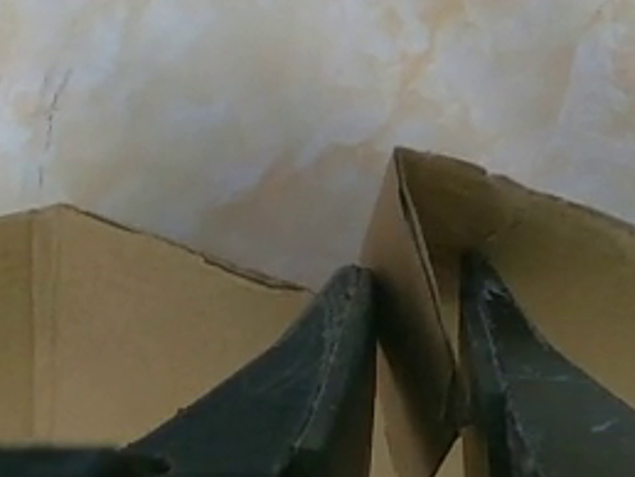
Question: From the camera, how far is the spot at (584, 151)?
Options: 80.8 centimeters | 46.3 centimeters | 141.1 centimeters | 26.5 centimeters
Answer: 26.5 centimeters

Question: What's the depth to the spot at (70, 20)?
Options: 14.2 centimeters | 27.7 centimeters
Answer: 27.7 centimeters

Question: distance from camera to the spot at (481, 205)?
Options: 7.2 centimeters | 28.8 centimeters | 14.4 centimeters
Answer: 14.4 centimeters

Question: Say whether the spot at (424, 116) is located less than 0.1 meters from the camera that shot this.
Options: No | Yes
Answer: No

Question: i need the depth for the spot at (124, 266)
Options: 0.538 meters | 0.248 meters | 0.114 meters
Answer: 0.248 meters

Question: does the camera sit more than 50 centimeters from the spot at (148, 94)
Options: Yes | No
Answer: No

